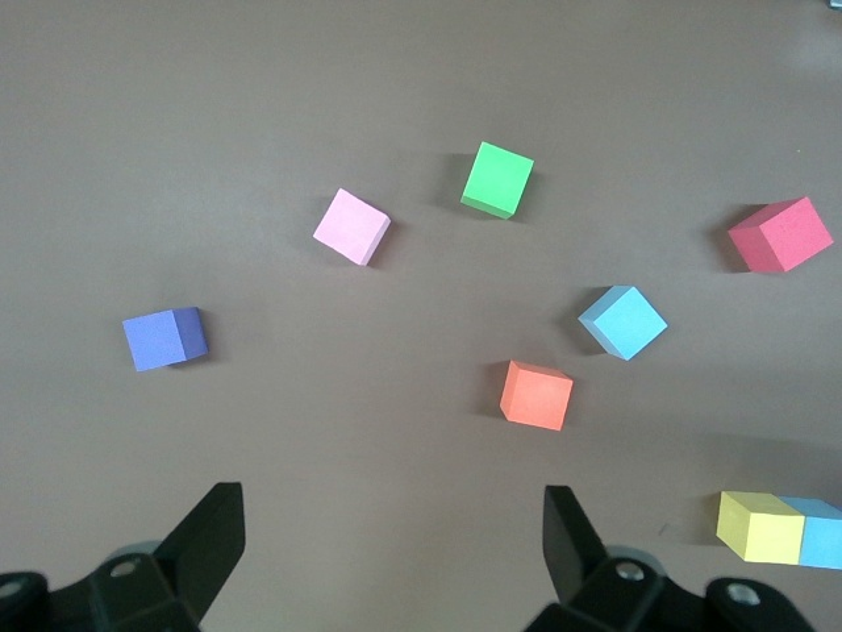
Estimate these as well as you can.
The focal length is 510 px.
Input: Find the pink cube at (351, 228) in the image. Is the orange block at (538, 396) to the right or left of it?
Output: right
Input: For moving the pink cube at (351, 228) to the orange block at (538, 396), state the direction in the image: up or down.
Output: down
